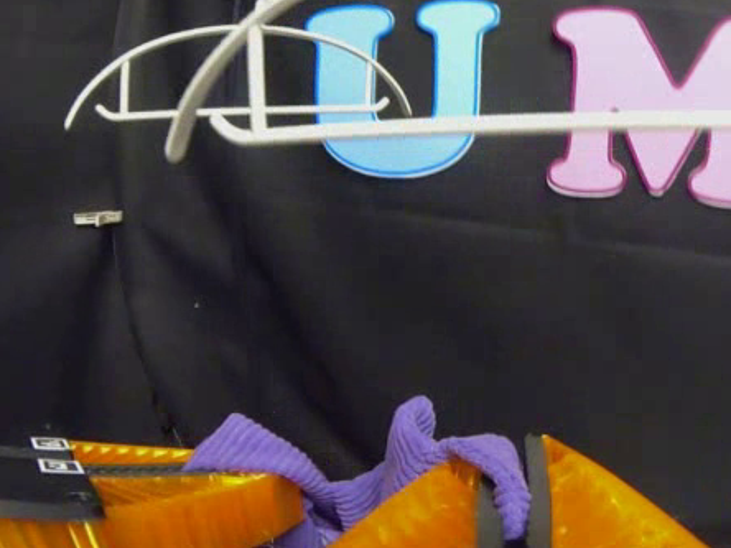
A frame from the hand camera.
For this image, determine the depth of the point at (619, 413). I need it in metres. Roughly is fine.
approximately 0.75 metres
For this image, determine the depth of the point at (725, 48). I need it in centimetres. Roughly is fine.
approximately 53 centimetres
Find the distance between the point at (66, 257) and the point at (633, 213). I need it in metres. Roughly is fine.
approximately 1.10 metres
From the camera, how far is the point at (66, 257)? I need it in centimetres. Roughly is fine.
approximately 103 centimetres
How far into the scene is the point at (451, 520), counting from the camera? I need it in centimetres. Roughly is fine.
approximately 10 centimetres
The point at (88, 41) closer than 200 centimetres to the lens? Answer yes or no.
yes
